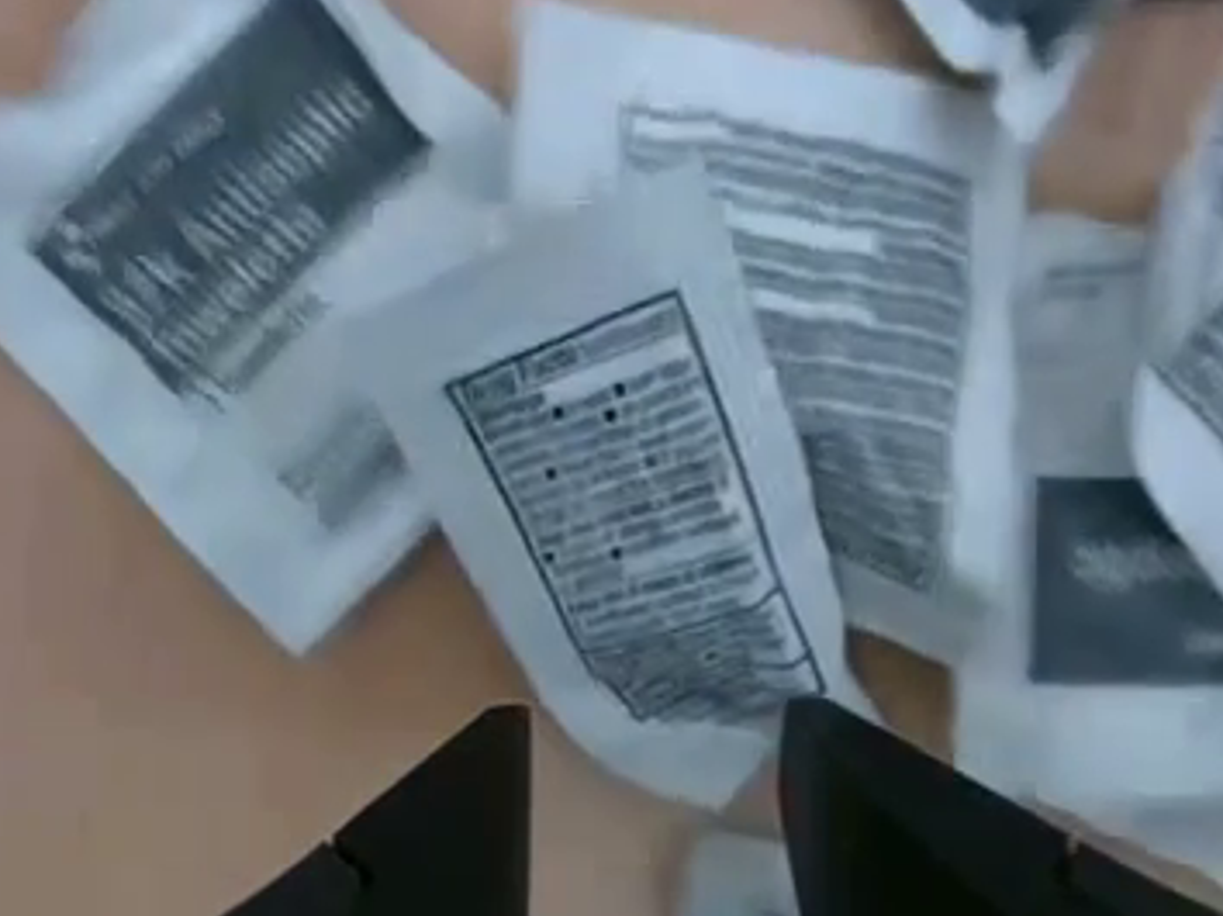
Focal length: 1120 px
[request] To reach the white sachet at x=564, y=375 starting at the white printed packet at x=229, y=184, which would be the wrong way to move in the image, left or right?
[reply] left
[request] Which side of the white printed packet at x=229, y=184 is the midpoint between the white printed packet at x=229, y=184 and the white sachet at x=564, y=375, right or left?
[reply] right
